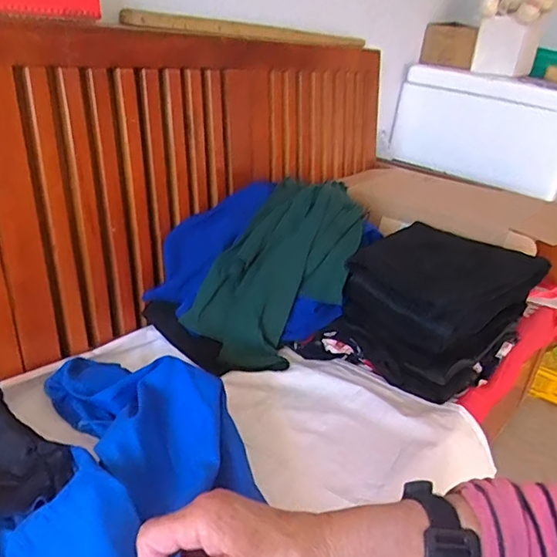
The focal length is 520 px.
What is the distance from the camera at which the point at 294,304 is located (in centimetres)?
82.8

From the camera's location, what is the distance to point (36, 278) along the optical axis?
709mm

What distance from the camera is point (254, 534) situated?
1.040 feet

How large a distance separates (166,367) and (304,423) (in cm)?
20.2

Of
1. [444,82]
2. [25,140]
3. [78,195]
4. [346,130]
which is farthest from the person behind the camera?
[444,82]

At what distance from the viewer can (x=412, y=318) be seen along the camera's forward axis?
75.1 cm

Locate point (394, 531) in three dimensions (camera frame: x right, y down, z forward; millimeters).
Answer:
(73, 159, 329)

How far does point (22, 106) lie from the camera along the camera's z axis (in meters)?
0.656

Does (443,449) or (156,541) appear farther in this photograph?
(443,449)

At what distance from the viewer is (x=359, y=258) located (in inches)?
31.18

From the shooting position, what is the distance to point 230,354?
80.5 centimetres

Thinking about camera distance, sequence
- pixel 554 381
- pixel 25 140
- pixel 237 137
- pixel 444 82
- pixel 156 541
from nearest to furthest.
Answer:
1. pixel 156 541
2. pixel 25 140
3. pixel 237 137
4. pixel 554 381
5. pixel 444 82

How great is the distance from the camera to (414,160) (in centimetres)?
219.8

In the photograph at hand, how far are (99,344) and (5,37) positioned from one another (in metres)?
0.435

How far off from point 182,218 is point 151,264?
0.322 ft

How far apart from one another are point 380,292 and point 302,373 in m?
0.170

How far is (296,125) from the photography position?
3.534 ft

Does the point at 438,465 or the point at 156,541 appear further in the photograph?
the point at 438,465

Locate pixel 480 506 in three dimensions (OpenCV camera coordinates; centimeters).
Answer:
(13.2, 15.0, 34.3)

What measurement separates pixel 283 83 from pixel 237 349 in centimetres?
55.2

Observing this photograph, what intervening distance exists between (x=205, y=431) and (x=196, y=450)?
0.025 metres

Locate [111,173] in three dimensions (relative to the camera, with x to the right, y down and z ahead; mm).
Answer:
(-247, -155, 774)

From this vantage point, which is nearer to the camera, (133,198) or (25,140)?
(25,140)
